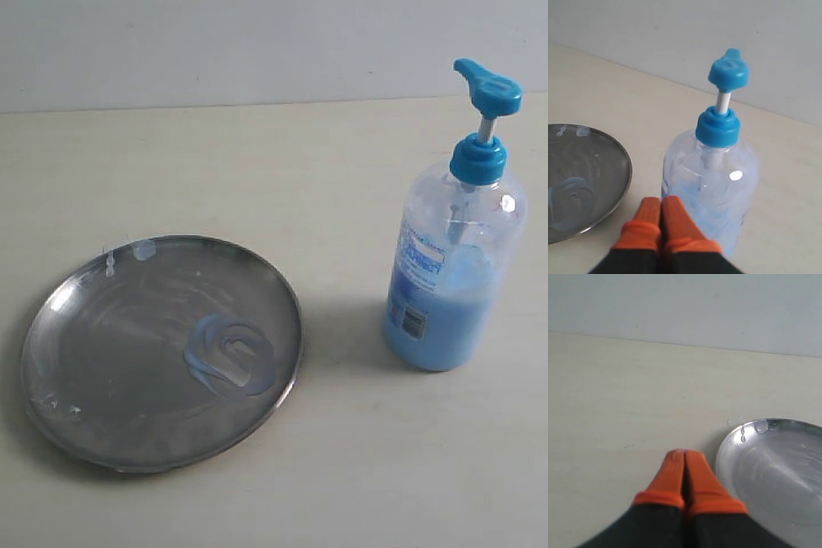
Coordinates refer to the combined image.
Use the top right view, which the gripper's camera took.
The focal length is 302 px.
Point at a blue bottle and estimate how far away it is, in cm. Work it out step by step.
Position in the image: (710, 178)
Edge pixels: (679, 135), (756, 161)
Apparent span = √((756 − 679)² + (161 − 135)²) = 81 px
Real span ≈ 7.3 cm
Depth = focal length × real span / apparent span = 302 × 7.3 / 81 = 27.2 cm
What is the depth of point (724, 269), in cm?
7.0
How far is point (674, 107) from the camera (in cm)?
68.7
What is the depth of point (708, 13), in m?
0.648
